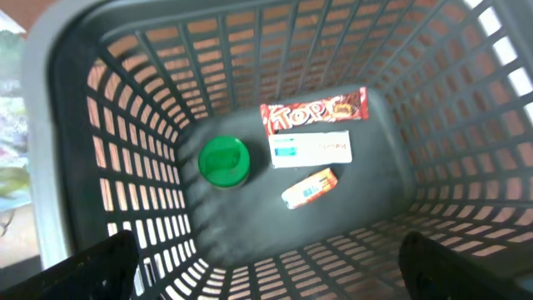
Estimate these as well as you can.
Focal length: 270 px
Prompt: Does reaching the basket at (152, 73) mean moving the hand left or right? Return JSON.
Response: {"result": "left"}

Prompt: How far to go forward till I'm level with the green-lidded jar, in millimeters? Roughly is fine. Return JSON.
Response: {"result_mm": 238}

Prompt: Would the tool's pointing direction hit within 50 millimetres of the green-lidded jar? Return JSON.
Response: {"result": false}

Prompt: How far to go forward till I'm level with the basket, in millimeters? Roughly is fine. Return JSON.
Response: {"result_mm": 223}

